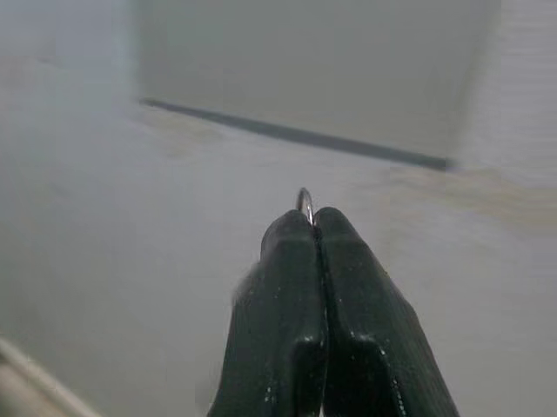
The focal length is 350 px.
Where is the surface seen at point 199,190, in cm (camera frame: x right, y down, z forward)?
(-8.3, -1.4, 36.6)

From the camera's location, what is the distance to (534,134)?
8.07 inches

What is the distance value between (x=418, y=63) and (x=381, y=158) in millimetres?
66

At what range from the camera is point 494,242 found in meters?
0.238

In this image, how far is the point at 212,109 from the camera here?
0.318 meters

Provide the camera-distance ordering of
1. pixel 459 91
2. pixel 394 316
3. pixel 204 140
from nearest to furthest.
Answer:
1. pixel 394 316
2. pixel 459 91
3. pixel 204 140

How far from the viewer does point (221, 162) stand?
0.336 meters

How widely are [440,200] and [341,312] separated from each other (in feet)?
0.695

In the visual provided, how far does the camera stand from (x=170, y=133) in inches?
14.06

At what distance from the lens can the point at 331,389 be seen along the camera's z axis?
0.204ft

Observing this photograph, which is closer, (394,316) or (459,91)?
(394,316)

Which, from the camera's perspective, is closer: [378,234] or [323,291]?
[323,291]

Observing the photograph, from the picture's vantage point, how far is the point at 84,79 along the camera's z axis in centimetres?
39.8

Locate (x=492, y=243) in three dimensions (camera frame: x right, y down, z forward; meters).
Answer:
(0.145, 0.027, 0.239)

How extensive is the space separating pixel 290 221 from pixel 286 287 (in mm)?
25

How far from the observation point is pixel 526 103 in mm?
201

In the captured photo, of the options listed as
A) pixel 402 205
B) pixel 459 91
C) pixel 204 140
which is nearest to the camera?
pixel 459 91

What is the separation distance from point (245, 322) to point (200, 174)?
308mm

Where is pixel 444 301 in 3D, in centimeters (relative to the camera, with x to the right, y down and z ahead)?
(12.7, 7.5, 27.1)

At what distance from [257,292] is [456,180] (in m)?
0.212

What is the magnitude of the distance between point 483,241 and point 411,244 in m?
0.048

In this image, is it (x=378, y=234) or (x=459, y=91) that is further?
(x=378, y=234)

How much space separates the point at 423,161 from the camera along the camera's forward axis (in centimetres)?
24.1
